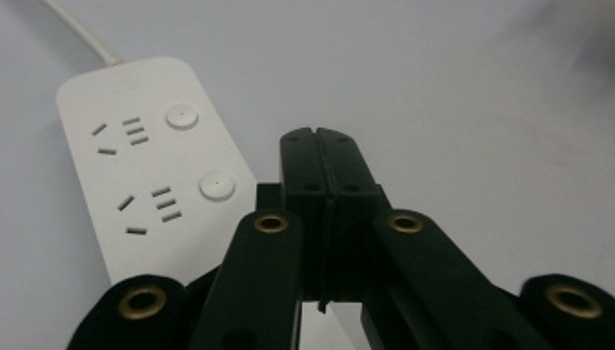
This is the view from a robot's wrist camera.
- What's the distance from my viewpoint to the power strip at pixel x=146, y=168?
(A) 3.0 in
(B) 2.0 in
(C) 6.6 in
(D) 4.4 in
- (C)
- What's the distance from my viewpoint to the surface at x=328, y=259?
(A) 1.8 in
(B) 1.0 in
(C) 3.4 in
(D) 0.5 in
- (C)
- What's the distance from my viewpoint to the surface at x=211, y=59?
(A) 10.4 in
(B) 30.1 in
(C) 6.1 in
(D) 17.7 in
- (A)
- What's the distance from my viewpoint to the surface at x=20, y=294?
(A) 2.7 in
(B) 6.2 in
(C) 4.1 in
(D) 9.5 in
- (B)
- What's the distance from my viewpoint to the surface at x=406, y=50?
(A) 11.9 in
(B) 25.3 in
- (A)
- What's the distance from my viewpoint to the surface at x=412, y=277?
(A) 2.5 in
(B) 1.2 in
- (A)
